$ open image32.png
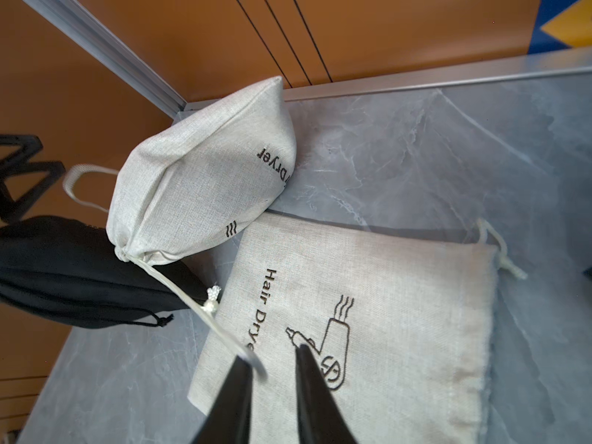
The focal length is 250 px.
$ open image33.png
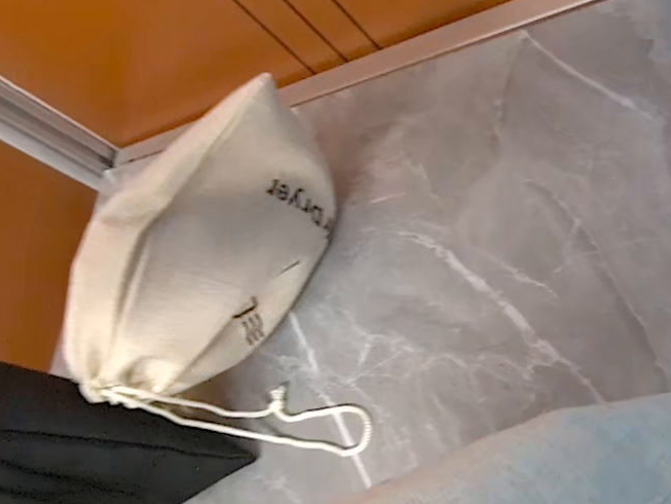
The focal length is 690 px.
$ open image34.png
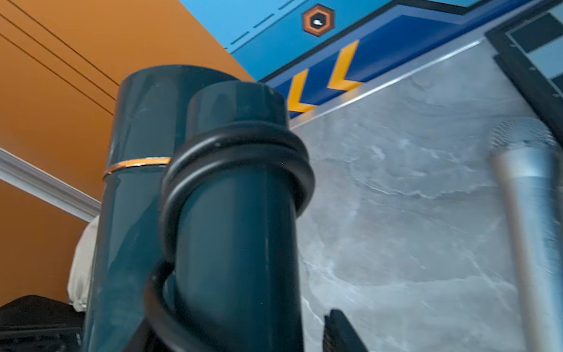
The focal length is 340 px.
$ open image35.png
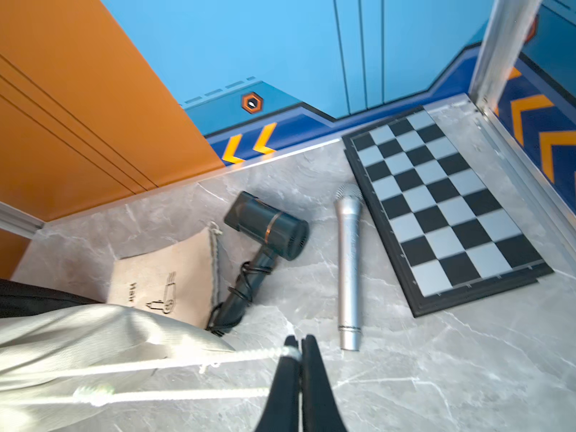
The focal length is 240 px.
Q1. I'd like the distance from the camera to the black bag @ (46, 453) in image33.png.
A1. about 0.412 m

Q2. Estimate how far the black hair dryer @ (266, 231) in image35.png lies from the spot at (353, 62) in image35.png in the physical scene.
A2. about 0.331 m

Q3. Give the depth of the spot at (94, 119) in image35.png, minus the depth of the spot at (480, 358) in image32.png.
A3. 0.338 m

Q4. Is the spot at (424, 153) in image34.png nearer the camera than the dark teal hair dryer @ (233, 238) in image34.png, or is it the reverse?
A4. the dark teal hair dryer @ (233, 238) in image34.png

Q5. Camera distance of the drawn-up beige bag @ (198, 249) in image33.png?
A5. about 0.414 m

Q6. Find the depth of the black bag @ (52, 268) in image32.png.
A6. about 0.203 m

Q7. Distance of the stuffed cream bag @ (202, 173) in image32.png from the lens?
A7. about 0.207 m

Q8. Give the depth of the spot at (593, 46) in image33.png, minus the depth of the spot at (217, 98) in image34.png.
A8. 0.326 m

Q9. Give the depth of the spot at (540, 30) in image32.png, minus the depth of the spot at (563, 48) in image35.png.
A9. -0.083 m

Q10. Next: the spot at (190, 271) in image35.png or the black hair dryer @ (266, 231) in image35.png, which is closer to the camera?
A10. the black hair dryer @ (266, 231) in image35.png

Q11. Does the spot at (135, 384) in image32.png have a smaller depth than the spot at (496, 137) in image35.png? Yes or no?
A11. yes

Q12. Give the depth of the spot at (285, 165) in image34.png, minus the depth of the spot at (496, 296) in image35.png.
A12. -0.210 m

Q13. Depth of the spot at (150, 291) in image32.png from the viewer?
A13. about 0.252 m

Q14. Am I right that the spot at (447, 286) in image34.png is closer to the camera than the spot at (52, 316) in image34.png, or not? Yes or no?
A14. yes

